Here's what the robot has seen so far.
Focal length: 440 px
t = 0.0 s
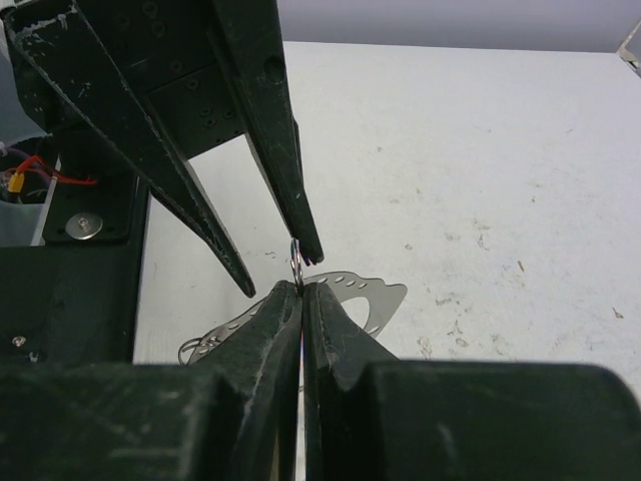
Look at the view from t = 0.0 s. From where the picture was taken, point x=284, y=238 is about 404mm away.
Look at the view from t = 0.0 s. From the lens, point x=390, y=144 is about 506mm away.
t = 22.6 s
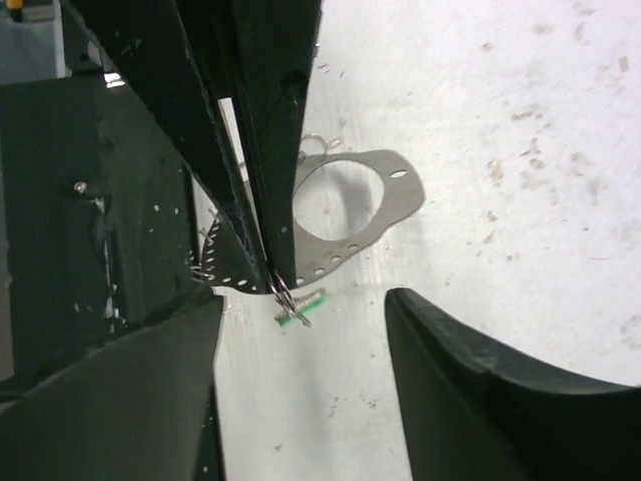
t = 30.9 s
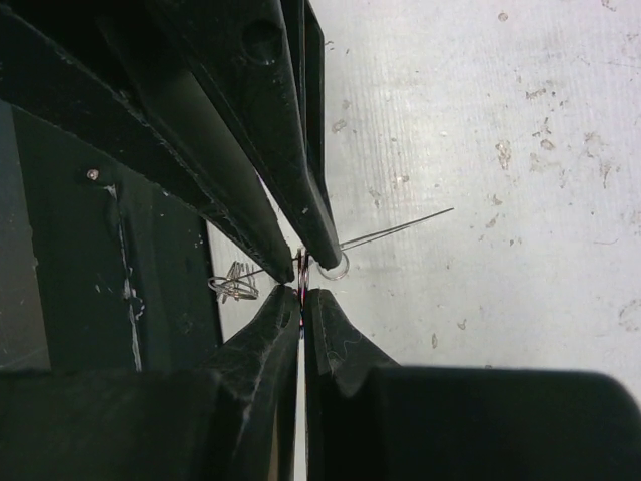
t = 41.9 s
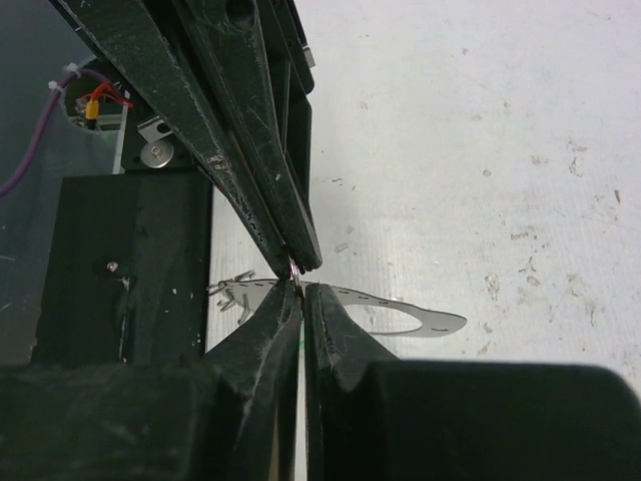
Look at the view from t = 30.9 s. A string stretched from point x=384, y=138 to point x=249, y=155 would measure 236mm.
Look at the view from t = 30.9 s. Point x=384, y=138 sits 324mm from the camera.
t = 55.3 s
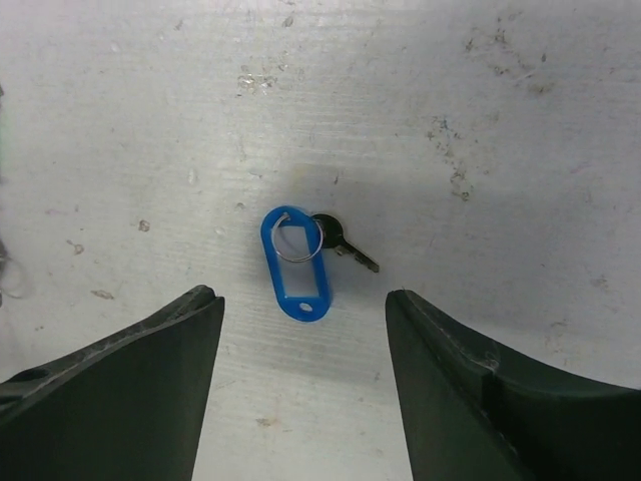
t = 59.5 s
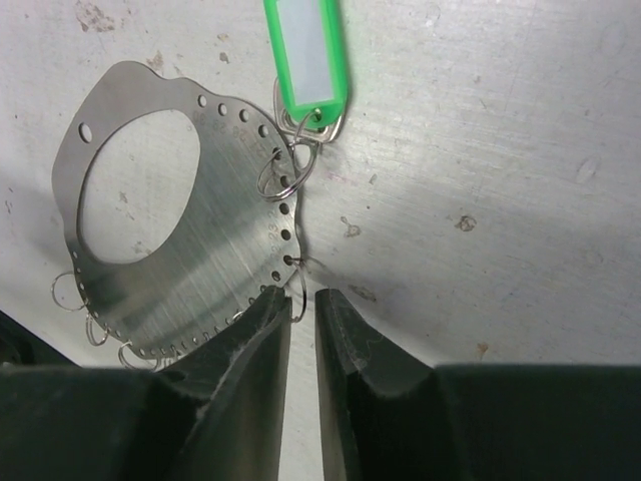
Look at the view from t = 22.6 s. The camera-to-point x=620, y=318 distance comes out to 319mm.
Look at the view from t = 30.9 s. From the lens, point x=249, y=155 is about 104mm away.
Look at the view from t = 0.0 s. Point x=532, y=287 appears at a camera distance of 407mm.
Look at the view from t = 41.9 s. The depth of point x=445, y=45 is 435mm.
